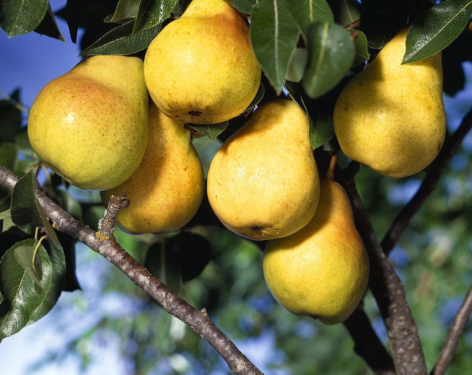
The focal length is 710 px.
- From this photo, how wide is the pear seen at 393,113? Tell me briefly.
- Somewhere near 0.067 m.
- Determine the physical width of the pear stem. Tell me briefly.
- Close to 0.005 m.
- Work out how far the glossy green leaf seen at 122,40 is from the pear seen at 393,113. Tell me briefly.
- About 0.172 m, straight-line.
- Between the green leaf seen at 55,280 and the pear stem seen at 332,165, what's the distance? Tell me briefly.
- Roughly 0.209 m.
